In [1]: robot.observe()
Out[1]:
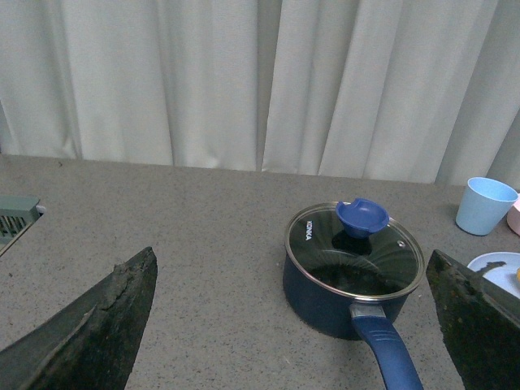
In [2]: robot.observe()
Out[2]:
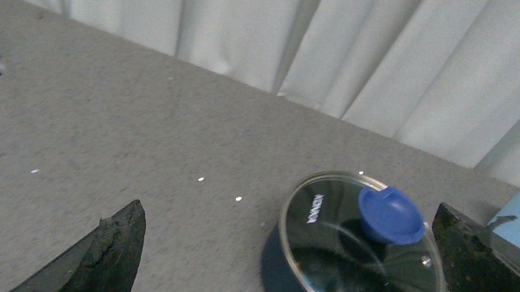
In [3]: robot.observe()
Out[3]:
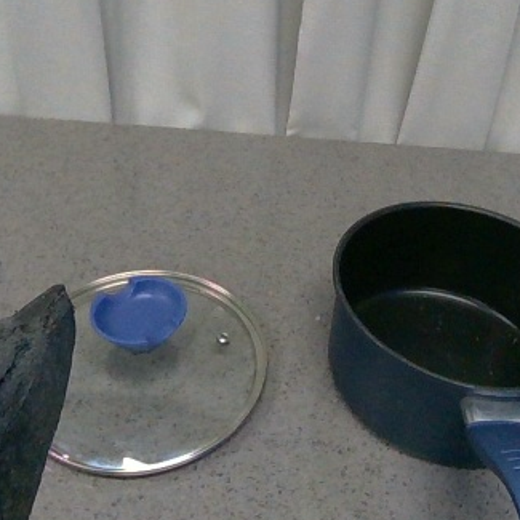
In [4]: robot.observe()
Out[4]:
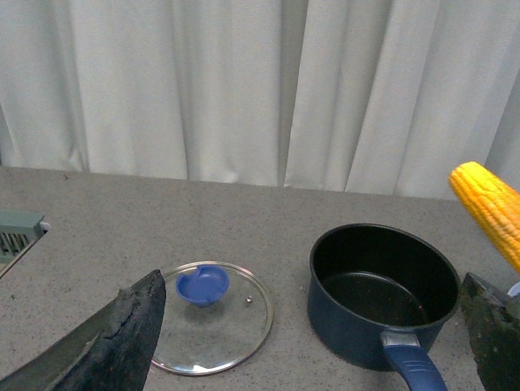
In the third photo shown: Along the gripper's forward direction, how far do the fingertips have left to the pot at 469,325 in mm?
Roughly 285 millimetres.
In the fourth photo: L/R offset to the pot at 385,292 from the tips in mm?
137 millimetres right.
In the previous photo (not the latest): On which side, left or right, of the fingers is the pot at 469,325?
Right.
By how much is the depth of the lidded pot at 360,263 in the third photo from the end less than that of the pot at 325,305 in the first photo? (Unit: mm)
47 millimetres.
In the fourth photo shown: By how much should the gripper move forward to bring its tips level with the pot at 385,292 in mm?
Roughly 287 millimetres.
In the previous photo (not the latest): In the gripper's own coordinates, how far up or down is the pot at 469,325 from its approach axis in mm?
258 millimetres down.
